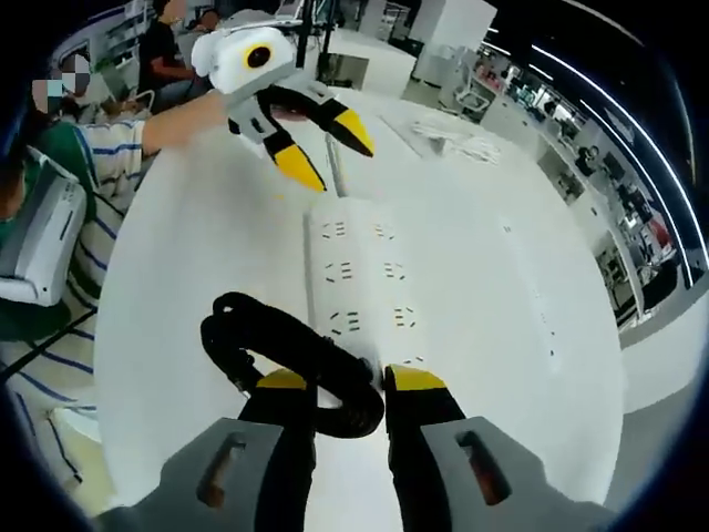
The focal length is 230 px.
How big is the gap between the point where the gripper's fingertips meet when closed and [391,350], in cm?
5.2

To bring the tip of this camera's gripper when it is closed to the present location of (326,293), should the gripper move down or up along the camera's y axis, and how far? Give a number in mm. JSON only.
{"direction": "up", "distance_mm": 31}

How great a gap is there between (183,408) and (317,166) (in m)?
0.324

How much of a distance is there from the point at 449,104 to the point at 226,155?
314.7 cm

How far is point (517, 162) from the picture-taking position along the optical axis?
55.6 centimetres

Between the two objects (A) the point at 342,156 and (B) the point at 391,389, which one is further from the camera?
(A) the point at 342,156

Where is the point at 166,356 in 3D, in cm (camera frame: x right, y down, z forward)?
(-16.8, 8.3, 14.8)

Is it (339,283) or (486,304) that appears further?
(486,304)

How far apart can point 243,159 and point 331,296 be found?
24.0 cm

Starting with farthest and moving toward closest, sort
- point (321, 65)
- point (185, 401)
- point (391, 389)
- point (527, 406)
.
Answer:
point (321, 65) > point (527, 406) > point (185, 401) > point (391, 389)

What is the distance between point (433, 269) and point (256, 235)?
20.0 cm

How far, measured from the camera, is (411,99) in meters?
2.296

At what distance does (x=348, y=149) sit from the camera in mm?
337

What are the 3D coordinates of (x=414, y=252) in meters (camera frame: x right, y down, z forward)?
(0.072, -0.014, 0.265)

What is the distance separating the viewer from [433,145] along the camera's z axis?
406 millimetres

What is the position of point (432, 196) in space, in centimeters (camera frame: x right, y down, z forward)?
(11.9, -10.1, 32.4)

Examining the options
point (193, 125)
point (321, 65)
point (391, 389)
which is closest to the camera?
point (391, 389)

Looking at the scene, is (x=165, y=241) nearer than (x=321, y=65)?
Yes

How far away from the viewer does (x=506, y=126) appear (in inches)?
66.64

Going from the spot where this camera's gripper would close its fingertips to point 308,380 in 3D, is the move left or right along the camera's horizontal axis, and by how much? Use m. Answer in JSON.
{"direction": "left", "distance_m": 0.030}

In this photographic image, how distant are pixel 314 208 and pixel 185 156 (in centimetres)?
24.3

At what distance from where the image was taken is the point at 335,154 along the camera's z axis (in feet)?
1.057

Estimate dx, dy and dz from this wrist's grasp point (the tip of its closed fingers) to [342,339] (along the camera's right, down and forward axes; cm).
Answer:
(-1.9, 0.3, 4.5)

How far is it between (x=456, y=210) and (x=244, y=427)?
0.359 meters

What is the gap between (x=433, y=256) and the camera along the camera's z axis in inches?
10.56

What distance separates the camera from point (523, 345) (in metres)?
0.238

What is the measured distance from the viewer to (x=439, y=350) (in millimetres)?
213
